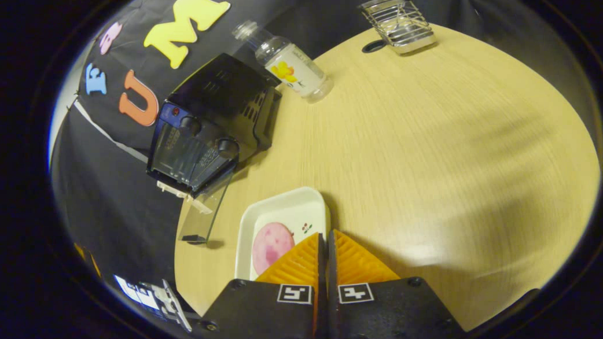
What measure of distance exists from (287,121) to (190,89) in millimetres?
186

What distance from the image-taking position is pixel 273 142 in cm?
32.7

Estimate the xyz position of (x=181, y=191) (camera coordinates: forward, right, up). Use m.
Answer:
(0.463, -0.355, -0.077)

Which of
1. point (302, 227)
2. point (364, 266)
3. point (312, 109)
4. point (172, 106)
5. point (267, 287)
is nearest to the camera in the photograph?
point (267, 287)

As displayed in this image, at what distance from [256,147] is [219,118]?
0.081m

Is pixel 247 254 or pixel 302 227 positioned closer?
pixel 302 227

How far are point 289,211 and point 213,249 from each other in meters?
0.252

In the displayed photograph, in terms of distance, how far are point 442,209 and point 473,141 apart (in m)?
0.066

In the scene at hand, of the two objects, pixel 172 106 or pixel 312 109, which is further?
pixel 312 109

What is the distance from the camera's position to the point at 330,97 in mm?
266

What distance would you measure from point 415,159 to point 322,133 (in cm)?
13.2

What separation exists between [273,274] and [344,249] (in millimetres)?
50

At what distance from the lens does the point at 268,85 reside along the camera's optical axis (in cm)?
40.5

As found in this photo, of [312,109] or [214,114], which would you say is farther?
[312,109]

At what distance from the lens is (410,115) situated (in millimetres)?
150

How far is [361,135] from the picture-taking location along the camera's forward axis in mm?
185

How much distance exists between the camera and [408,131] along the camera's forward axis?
5.72 inches

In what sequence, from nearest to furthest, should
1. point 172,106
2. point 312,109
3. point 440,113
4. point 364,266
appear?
point 364,266, point 440,113, point 172,106, point 312,109

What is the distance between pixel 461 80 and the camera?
114mm

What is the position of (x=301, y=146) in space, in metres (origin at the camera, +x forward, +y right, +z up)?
(0.255, -0.001, 0.036)

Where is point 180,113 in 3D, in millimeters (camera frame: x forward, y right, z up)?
(222, -183, 89)

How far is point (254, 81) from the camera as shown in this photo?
366 mm

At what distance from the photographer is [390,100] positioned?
0.175 meters
